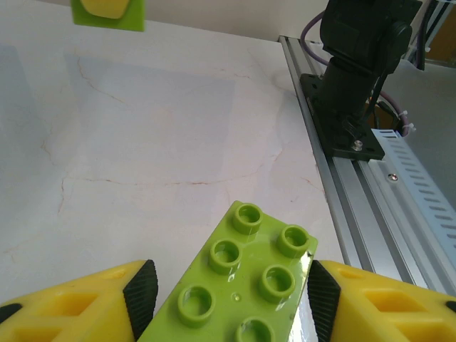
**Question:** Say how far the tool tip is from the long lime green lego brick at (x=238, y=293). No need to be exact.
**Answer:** about 2 cm

